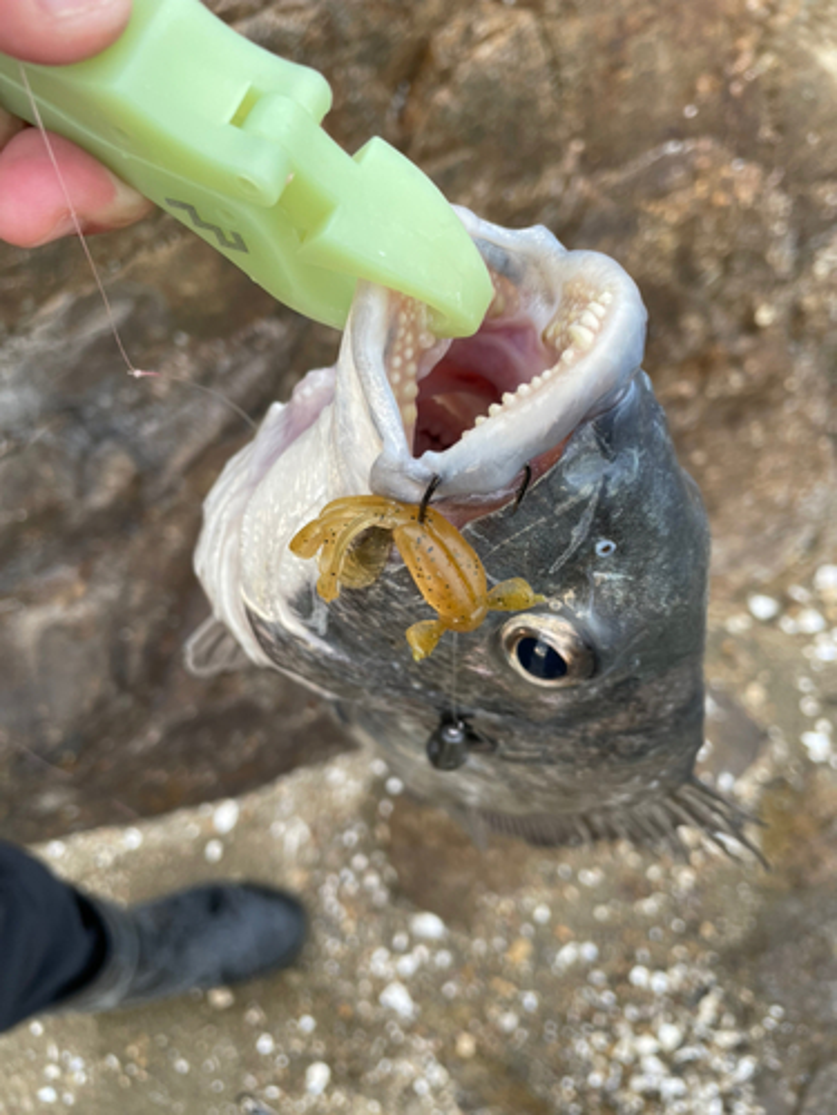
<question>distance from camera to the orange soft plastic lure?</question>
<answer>17.3 cm</answer>
